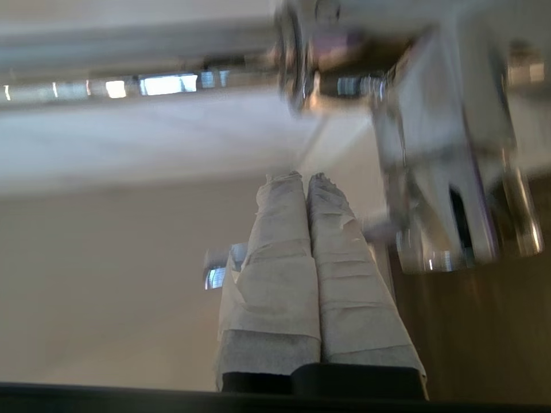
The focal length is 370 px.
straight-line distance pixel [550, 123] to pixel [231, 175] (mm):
425
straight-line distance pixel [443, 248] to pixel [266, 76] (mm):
91
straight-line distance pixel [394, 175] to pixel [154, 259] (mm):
454
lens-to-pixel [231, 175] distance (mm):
543
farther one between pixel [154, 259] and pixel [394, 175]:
pixel [154, 259]
